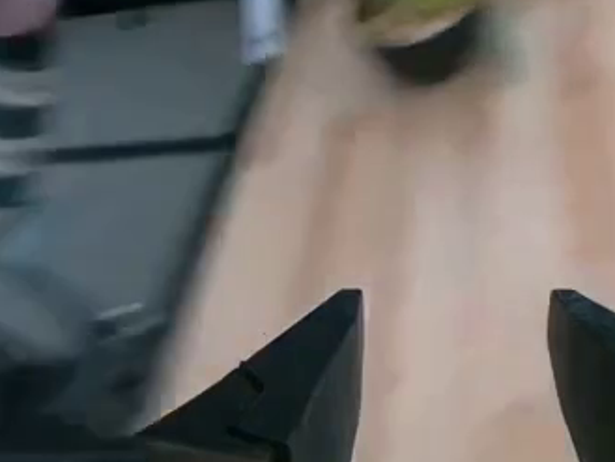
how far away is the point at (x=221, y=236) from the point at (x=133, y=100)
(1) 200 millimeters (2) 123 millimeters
1
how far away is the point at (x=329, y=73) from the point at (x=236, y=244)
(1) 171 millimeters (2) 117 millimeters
1
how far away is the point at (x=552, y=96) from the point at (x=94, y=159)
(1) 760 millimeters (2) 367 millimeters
2
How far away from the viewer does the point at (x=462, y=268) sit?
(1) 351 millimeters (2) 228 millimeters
1
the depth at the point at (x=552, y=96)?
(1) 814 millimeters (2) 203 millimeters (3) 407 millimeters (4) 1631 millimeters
3
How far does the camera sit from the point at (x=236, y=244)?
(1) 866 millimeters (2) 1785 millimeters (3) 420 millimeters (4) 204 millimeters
3
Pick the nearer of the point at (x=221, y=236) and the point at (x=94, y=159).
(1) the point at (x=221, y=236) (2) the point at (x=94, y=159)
1
